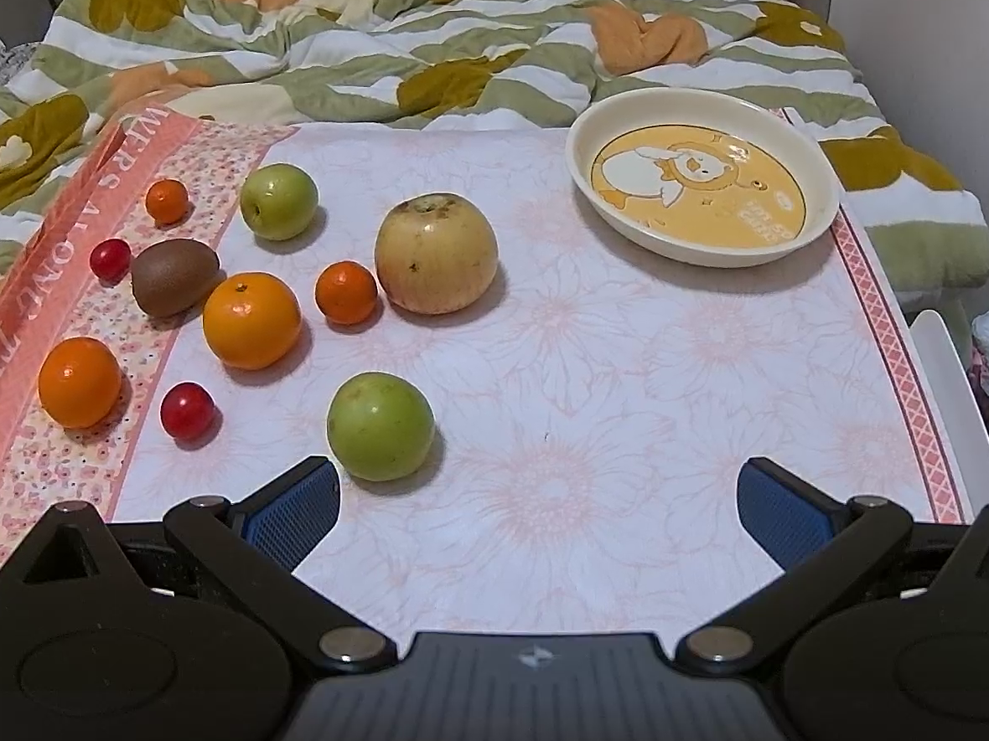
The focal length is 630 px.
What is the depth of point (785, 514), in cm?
11.1
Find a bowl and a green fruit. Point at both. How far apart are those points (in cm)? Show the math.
Bowl: pixel (708, 179), depth ≈ 45.5 cm
Green fruit: pixel (382, 425), depth ≈ 27.9 cm
Offset across the image ≈ 25.4 cm
Depth offset = 45.5 − 27.9 = 17.6 cm
Straight-line distance = √(offset across the image² + depth offset²) = √(25.4² + 17.6²) = 30.9 cm
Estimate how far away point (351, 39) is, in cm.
95.1
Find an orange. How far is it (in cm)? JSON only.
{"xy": [252, 316], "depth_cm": 32.2}
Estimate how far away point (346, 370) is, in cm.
34.8
